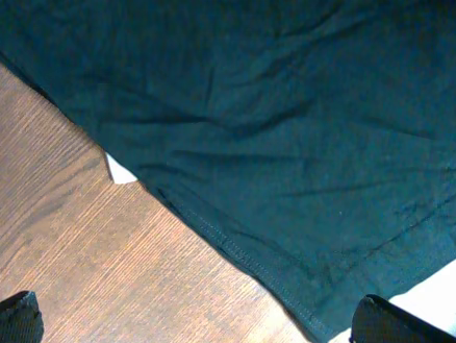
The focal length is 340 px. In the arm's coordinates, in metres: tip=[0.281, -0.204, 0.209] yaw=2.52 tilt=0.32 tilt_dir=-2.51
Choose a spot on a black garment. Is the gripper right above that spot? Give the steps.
Black garment: pixel (317, 121)
Spot straight below the gripper: (173, 195)
Gap right in the picture ≈ 0.129 m
Gap up in the picture ≈ 0.067 m
Picture right, in the arm's axes = (cos(yaw), sin(yaw)) = (cos(2.52), sin(2.52)) = (-0.813, 0.582)
Picture up, in the arm's axes = (-sin(yaw), cos(yaw)) = (-0.582, -0.813)
Move = gap right × picture right + gap up × picture up = 0.129 × (-0.813, 0.582) + 0.067 × (-0.582, -0.813) = (-0.144, 0.021) m
New position = tip + move = (0.281, -0.204) + (-0.144, 0.021) = (0.137, -0.183) m
Length of the move = √((-0.144)² + 0.021²) = 0.146 m
Lined up (within 0.02 m)? 0.146 ≥ 0.02, so no
